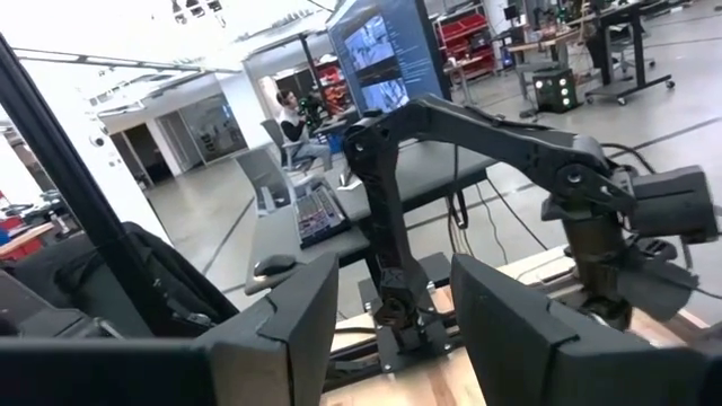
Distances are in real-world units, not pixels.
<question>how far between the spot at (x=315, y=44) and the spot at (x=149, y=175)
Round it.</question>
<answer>approximately 10 ft</answer>
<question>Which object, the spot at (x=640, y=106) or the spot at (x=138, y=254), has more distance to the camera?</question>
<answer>the spot at (x=640, y=106)</answer>
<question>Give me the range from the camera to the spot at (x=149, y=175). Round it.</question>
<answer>approximately 17 ft</answer>
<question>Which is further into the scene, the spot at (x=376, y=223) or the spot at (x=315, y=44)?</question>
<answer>the spot at (x=315, y=44)</answer>
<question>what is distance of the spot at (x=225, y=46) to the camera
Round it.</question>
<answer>approximately 15 ft</answer>
